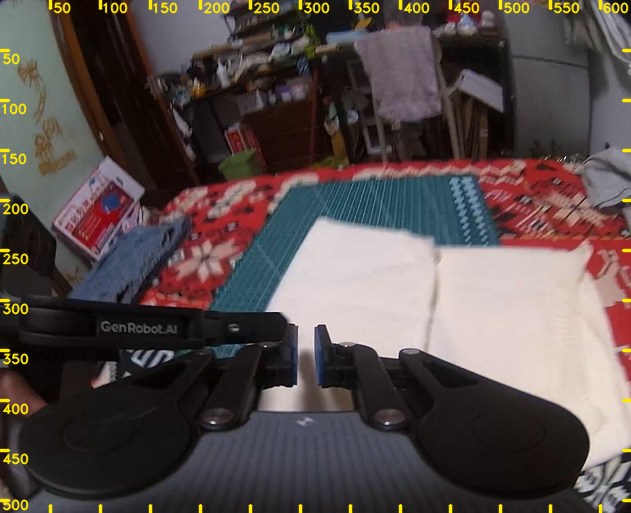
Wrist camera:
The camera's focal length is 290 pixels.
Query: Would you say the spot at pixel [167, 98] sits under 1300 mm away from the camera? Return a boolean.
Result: False
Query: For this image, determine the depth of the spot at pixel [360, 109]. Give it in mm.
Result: 1602 mm
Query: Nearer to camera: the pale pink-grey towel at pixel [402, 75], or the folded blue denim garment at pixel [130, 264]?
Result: The folded blue denim garment
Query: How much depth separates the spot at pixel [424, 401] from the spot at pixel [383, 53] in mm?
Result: 815 mm
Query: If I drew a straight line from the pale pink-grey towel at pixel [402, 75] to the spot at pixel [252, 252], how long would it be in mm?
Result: 975 mm
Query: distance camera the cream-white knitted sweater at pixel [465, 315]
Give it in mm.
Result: 195 mm
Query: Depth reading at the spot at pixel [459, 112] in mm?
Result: 1206 mm
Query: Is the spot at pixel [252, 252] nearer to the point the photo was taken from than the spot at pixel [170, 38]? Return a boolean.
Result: True
